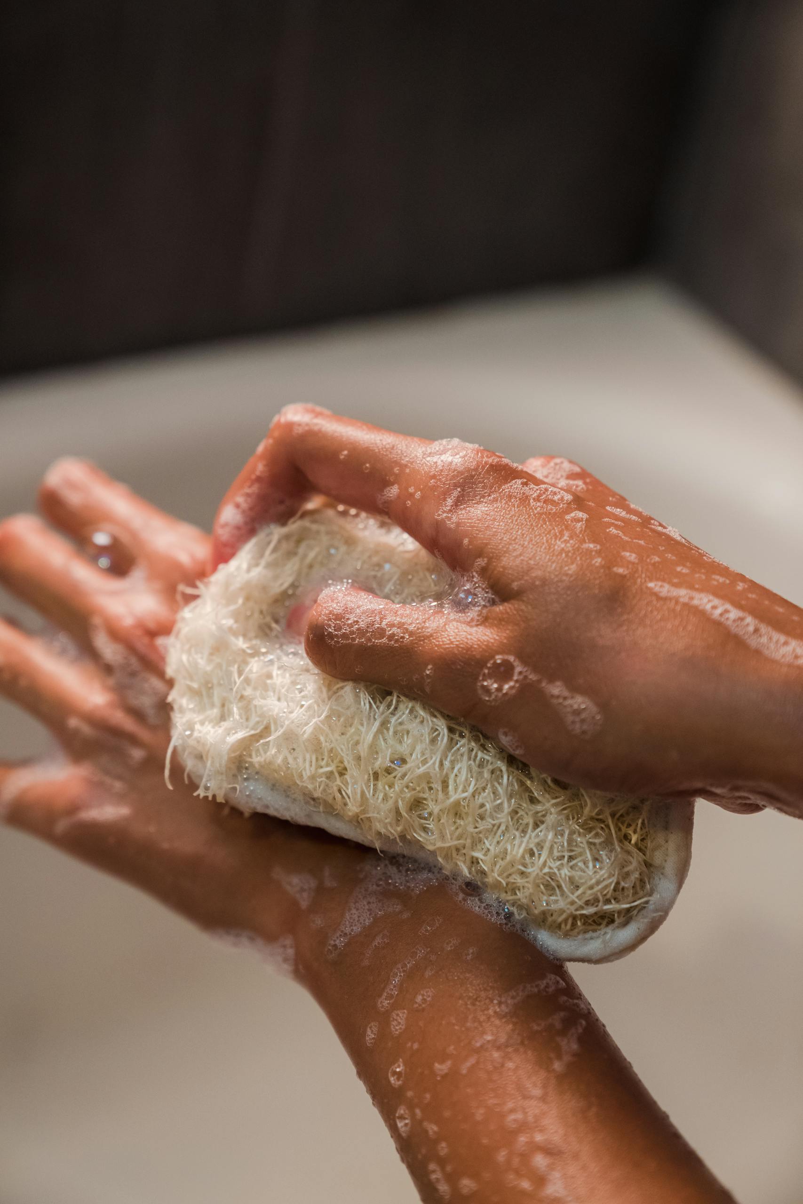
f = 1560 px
The distance from the camera to the natural fiber loofah at (402,747) is 13.9 inches.
The distance from the camera to the surface at (508,625) is 13.1 inches.
The distance from the camera to the surface at (498,806) is 13.8 inches.
The distance from the camera to the surface at (19,663) is 17.7 inches.
The distance from the camera to the surface at (503,714) is 13.2 inches.
The distance from the natural fiber loofah at (402,747) to the surface at (19,663) is 5.8 inches.
